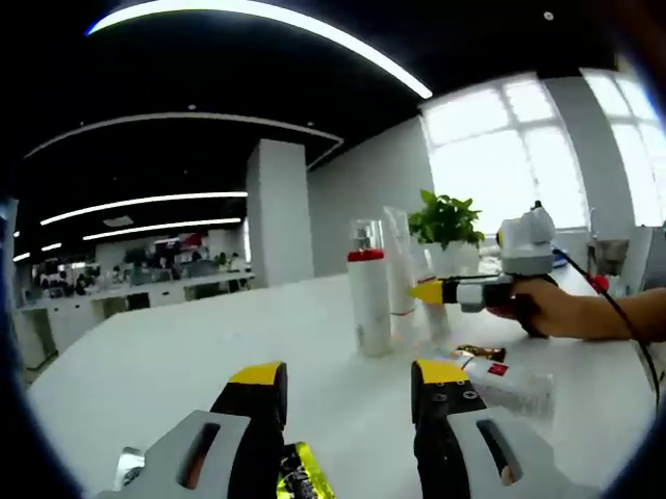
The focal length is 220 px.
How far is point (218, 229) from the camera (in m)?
4.680
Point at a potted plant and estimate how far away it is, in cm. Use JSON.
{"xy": [442, 226], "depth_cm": 83.3}
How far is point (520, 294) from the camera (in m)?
0.184
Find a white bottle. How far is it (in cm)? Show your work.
Position in the image: (366, 262)
Endpoints: (350, 290), (388, 286)
Apparent span = sqrt((388 - 350)**2 + (290 - 286)**2) = 38 px
Actual span ~ 4.5 cm
Distance from the camera = focal length * actual span / apparent span = 220 * 4.5 / 38 = 26.1 cm
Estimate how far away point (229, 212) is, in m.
4.781
